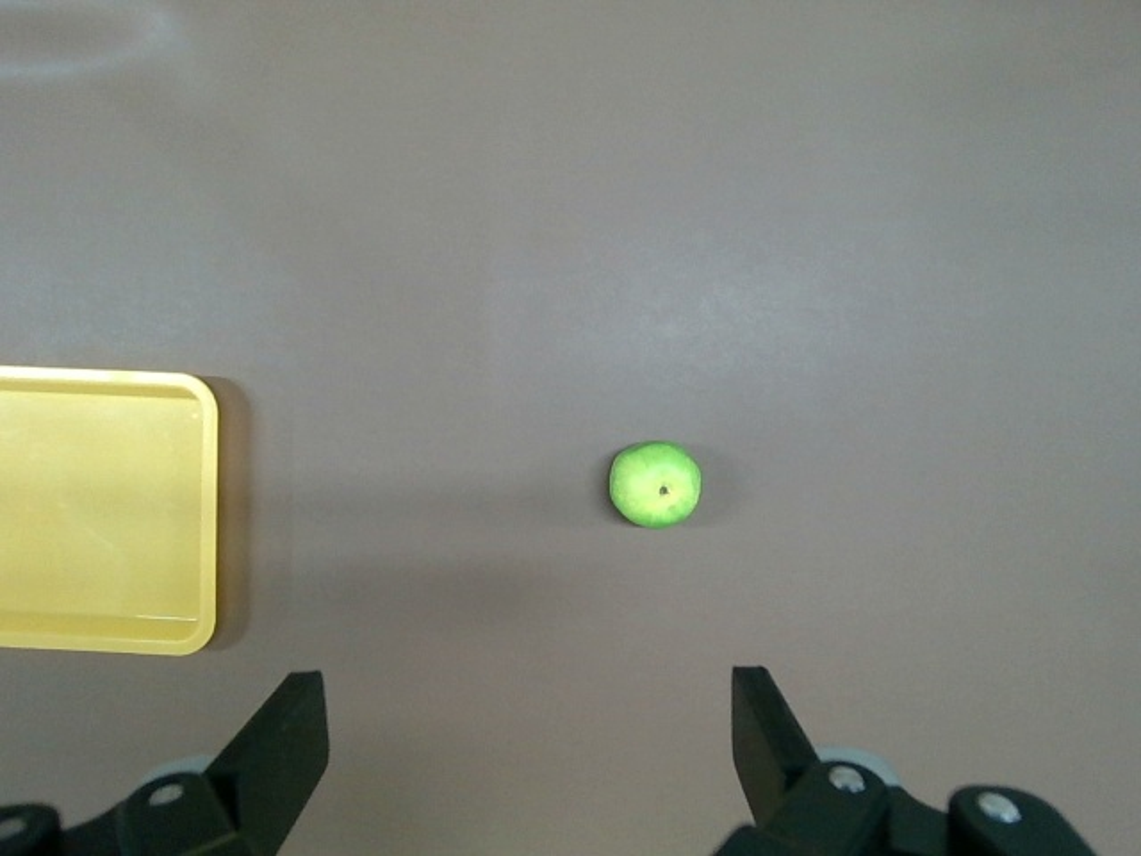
Estimate the offset from the camera to the green apple in inches, expressed along x right, y down, z forward. -> (2.6, 1.5, 22.5)
